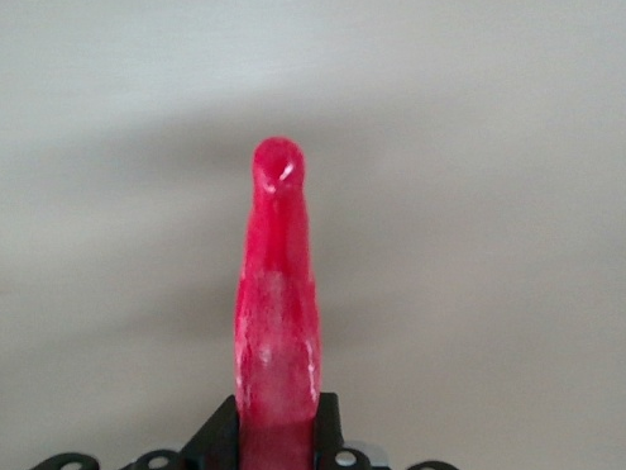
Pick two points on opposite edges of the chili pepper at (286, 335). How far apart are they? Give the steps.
Physical size ≈ 2.5 cm
Edge pixels: (234, 335), (320, 335)
Apparent size = 320 - 234 = 86 px
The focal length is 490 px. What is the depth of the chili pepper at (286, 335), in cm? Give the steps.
Distance from the camera = focal length · physical size / apparent size = 490 · 2.5 / 86 = 14.2 cm
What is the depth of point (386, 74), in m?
0.239
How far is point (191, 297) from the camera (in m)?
0.254
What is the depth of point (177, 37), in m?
0.221
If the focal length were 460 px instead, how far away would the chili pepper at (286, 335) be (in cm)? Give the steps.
Distance from the camera = focal length · physical size / apparent size = 460 · 2.5 / 86 = 13.4 cm
